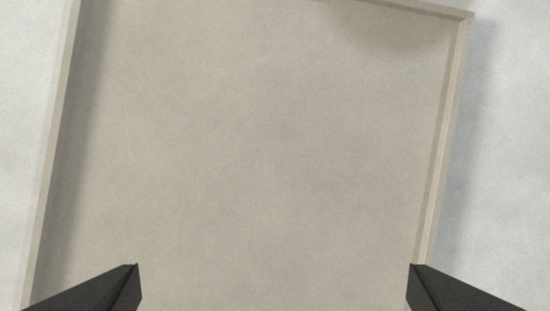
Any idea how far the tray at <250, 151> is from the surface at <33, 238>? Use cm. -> Approx. 13.4 centimetres.
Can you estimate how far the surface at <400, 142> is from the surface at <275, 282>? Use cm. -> Approx. 11.8 centimetres.
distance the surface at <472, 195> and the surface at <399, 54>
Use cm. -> Approx. 10.4 centimetres.
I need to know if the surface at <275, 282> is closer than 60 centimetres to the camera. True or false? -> True.
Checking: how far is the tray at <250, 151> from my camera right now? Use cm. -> Approx. 24.9 centimetres.
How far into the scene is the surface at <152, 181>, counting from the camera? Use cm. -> Approx. 24.4 centimetres.
